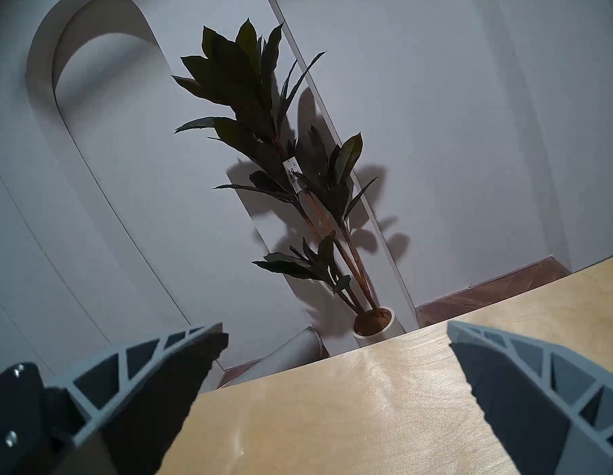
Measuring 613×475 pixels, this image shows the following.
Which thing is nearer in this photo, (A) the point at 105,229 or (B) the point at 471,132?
(B) the point at 471,132

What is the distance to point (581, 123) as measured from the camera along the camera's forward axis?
115.0cm

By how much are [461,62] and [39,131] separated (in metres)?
2.019

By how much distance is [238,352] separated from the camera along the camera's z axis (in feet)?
6.810

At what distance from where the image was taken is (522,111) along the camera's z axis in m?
1.270

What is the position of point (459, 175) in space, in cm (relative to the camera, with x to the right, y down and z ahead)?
(72.7, -29.7, 149.7)

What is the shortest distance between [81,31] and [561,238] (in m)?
2.579

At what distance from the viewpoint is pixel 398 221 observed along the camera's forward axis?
1.634 m

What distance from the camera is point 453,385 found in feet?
1.293

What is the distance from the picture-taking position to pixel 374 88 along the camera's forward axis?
1.420m

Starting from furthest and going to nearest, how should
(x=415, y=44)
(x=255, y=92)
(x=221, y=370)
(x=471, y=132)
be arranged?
(x=221, y=370) → (x=471, y=132) → (x=415, y=44) → (x=255, y=92)

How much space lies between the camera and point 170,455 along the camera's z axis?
1.727ft

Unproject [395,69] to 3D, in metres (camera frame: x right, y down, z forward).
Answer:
(0.381, -0.738, 1.376)

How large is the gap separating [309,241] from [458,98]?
93.4 centimetres

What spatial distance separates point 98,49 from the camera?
152.1 centimetres

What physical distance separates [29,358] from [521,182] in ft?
8.340

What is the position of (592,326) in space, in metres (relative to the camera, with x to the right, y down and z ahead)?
(0.354, 0.114, 0.346)

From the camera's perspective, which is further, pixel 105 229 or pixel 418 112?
pixel 105 229

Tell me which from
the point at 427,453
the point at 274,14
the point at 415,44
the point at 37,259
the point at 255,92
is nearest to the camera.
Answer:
the point at 427,453

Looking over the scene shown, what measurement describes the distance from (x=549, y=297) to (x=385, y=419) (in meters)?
0.292

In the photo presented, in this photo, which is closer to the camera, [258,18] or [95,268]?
[258,18]

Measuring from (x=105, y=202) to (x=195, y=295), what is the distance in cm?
71.1

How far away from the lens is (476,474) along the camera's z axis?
28.4 centimetres
